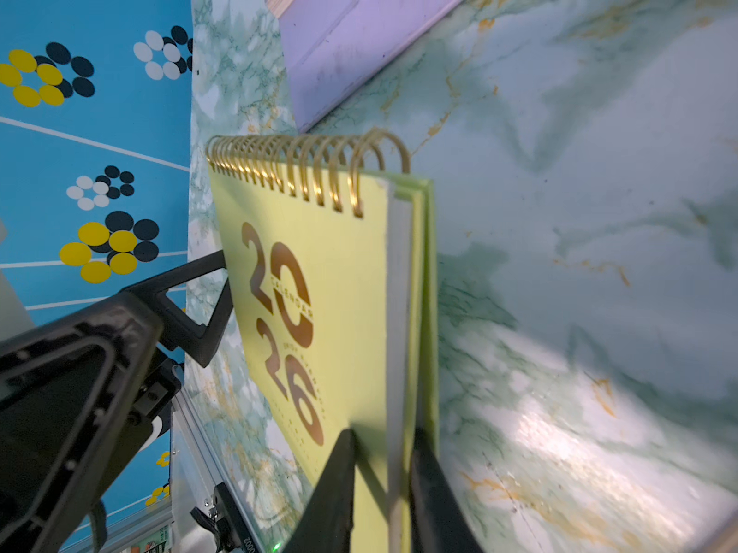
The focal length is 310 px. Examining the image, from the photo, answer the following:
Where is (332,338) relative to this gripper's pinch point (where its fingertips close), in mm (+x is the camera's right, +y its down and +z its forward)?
(-12, -33, -8)

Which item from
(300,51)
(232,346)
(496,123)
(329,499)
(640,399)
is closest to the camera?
(329,499)

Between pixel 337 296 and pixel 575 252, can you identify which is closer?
pixel 337 296

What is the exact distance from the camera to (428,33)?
0.140 metres

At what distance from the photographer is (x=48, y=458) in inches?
3.75

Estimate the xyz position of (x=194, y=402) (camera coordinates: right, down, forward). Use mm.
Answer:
(-252, 170, 451)

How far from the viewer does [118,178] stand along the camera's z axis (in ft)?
1.216

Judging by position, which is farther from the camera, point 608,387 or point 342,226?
point 608,387

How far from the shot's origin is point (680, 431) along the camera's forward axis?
94mm

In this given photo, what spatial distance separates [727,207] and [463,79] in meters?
0.097

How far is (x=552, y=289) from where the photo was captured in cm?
11.5

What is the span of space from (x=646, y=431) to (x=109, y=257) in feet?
1.698

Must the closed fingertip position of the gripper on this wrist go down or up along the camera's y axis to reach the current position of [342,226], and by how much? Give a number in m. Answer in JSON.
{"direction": "up", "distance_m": 0.060}

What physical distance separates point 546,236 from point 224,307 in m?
0.186

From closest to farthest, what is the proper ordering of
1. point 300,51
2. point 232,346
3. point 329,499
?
1. point 329,499
2. point 300,51
3. point 232,346

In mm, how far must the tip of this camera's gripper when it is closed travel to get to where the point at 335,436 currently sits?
14

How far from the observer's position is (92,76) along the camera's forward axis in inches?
12.85

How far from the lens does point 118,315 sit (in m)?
0.097

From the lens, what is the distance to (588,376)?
0.109 metres

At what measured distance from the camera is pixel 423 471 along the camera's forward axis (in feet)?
0.222

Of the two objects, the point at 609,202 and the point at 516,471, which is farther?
the point at 516,471

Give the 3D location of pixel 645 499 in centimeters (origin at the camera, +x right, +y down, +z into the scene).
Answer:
(9.0, 6.8, 10.1)

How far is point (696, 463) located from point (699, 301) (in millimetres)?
46

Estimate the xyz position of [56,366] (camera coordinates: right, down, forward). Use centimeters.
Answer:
(-9.7, 2.6, 9.7)

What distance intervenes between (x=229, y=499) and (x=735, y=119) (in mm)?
479

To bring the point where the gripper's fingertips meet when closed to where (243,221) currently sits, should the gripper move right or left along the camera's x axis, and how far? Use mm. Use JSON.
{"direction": "left", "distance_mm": 57}
